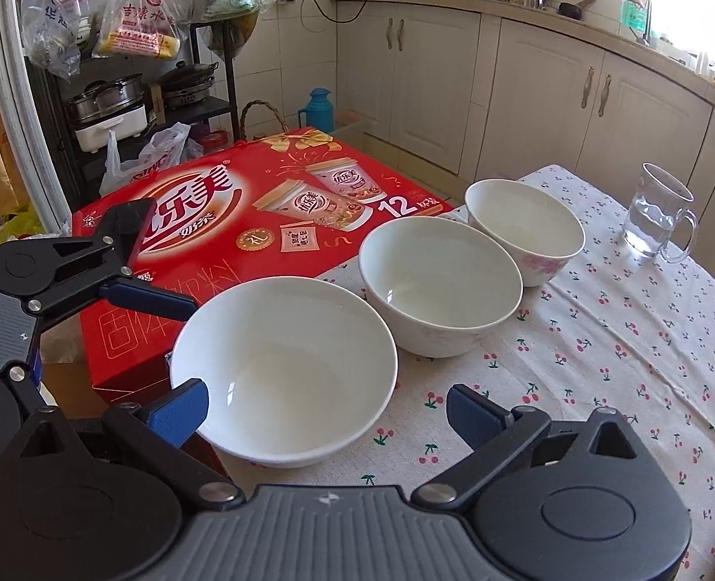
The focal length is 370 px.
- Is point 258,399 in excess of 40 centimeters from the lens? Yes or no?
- no
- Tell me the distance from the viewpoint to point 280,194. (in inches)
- I'd estimate 17.3 inches.
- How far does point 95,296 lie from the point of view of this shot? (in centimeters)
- Point 95,296 sits about 15.8 centimeters away.
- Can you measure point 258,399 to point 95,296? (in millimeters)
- Straight line: 102 millimeters.
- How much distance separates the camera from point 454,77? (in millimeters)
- Approximately 1204 millimeters.
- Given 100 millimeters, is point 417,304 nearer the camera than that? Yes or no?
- no
